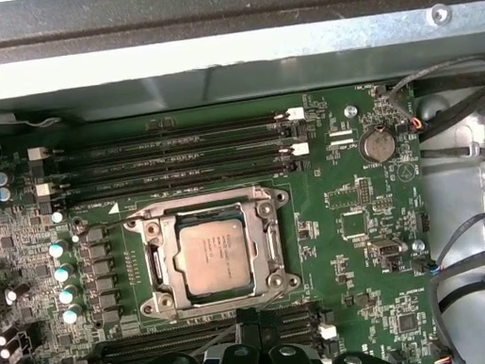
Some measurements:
<question>i need the depth for the chip near (212, 260)
1. 41 in
2. 4 in
3. 19 in
4. 9 in</question>
<answer>4</answer>
<question>Is the width of the chip near (212, 260) above 0.82 in?
1. Yes
2. No</question>
<answer>1</answer>
